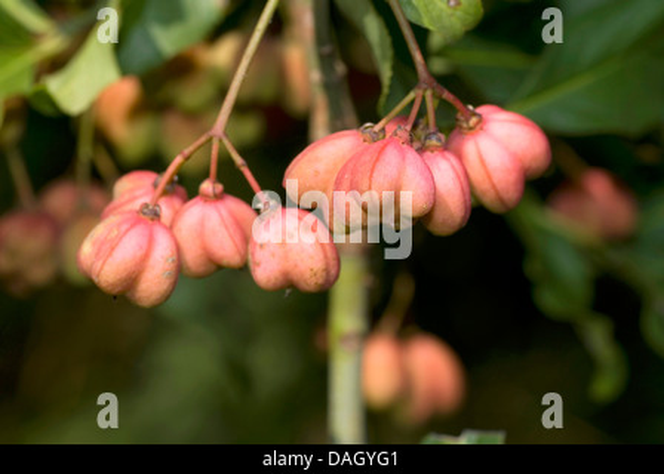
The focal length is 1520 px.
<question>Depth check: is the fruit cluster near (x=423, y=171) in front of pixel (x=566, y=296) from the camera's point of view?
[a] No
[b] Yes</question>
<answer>[b] Yes</answer>
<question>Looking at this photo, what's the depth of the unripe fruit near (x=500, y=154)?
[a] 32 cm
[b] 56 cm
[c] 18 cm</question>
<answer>[c] 18 cm</answer>
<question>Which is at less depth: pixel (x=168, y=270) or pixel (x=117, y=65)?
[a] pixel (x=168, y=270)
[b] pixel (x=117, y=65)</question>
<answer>[a] pixel (x=168, y=270)</answer>
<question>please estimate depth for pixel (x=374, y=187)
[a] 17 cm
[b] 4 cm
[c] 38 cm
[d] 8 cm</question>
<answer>[a] 17 cm</answer>
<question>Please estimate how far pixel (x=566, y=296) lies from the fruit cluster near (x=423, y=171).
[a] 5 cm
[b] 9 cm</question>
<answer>[b] 9 cm</answer>
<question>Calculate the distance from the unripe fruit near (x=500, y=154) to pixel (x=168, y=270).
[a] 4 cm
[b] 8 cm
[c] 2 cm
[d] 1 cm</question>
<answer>[a] 4 cm</answer>
